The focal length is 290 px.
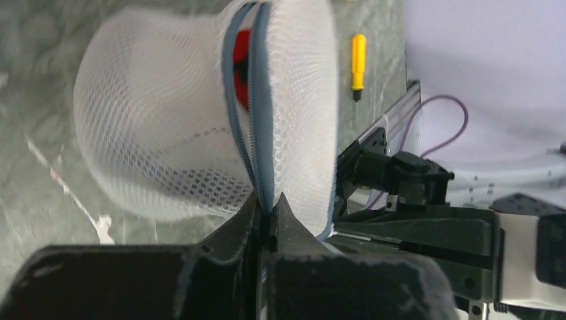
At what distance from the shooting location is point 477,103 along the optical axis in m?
0.597

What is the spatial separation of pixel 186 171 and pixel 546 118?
664mm

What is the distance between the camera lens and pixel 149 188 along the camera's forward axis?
16.8cm

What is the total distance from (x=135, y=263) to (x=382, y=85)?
1.881 feet

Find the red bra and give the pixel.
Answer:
(241,50)

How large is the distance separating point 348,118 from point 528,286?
0.340 metres

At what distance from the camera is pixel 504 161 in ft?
2.047

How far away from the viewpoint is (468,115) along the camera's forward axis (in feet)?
2.044

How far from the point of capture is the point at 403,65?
0.590m

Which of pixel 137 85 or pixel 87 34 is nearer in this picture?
pixel 137 85

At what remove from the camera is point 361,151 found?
0.511 m

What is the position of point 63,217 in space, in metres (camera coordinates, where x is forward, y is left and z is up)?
(0.223, 0.171, -0.044)

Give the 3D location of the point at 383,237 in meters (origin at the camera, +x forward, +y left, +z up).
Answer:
(0.211, -0.074, -0.055)

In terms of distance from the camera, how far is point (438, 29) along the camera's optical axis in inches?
22.43

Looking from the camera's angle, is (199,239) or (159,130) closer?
(159,130)

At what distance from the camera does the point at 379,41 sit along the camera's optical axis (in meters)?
0.504

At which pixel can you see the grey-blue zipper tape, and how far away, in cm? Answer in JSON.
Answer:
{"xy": [259, 133], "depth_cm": 13.1}

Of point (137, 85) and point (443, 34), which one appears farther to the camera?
point (443, 34)
